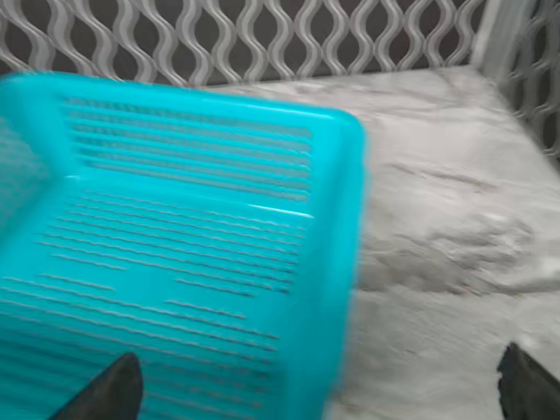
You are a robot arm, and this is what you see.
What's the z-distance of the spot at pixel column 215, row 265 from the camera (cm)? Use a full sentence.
The range from the camera to the spot at pixel column 215, row 265 is 34 cm.
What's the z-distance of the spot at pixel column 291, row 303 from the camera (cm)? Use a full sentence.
The range from the camera to the spot at pixel column 291, row 303 is 31 cm.
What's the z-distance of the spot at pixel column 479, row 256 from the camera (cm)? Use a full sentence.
The range from the camera to the spot at pixel column 479, row 256 is 32 cm.
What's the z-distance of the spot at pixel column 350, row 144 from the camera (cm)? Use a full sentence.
The range from the camera to the spot at pixel column 350, row 144 is 28 cm.
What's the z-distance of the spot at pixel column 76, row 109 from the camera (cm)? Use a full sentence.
The range from the camera to the spot at pixel column 76, row 109 is 37 cm.
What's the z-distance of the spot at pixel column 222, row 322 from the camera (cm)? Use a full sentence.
The range from the camera to the spot at pixel column 222, row 322 is 31 cm.
